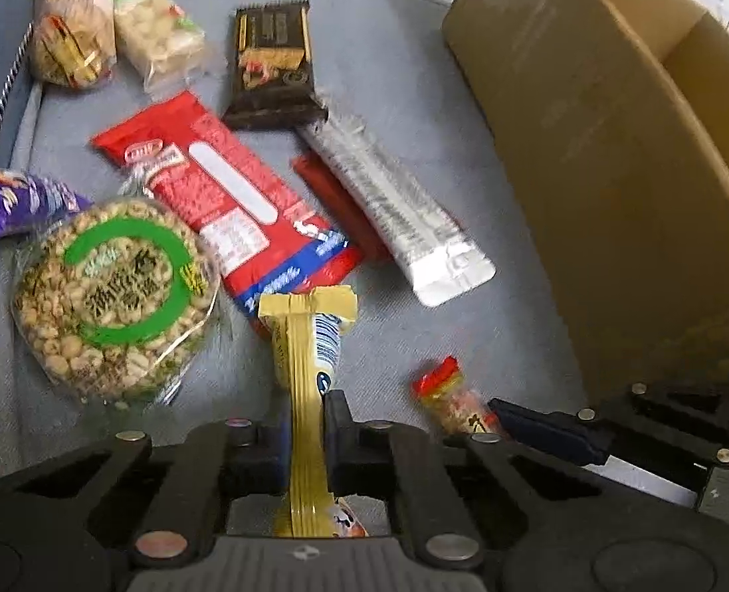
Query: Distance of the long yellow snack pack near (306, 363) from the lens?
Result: Close to 14.7 centimetres.
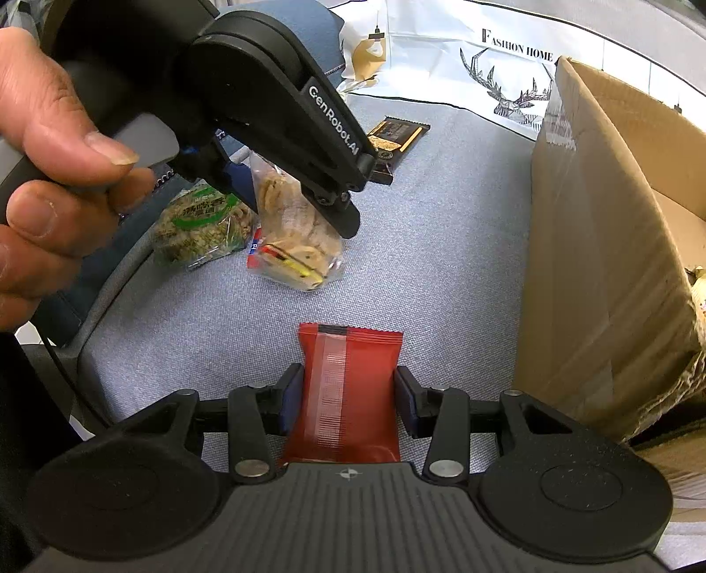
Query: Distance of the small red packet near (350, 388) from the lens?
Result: Close to 12.9 centimetres.
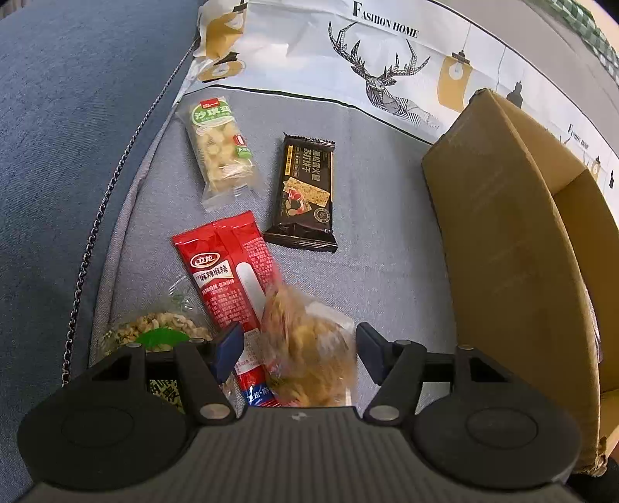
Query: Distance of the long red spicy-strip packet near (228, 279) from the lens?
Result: Close to 18.3 centimetres.
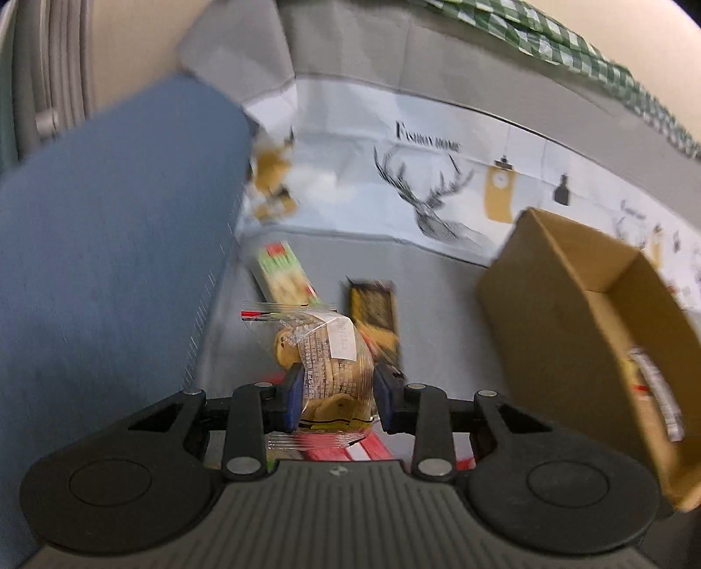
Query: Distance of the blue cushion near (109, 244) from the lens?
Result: Close to 12.8 centimetres.
